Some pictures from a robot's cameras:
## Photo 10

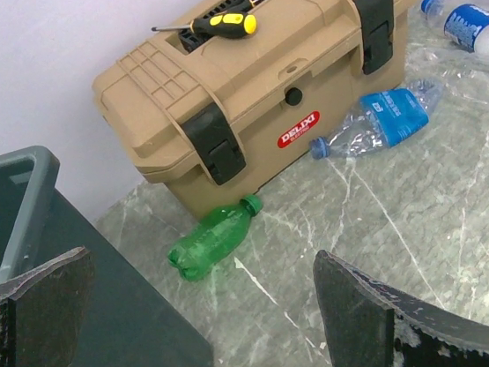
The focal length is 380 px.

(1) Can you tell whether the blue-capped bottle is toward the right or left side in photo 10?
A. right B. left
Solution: A. right
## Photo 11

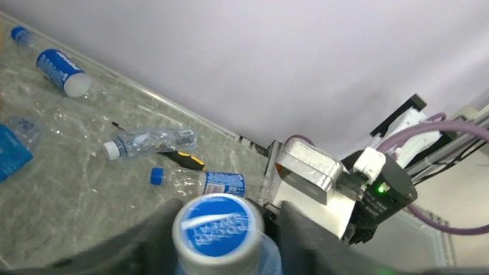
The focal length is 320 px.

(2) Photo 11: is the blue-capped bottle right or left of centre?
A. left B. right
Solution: A. left
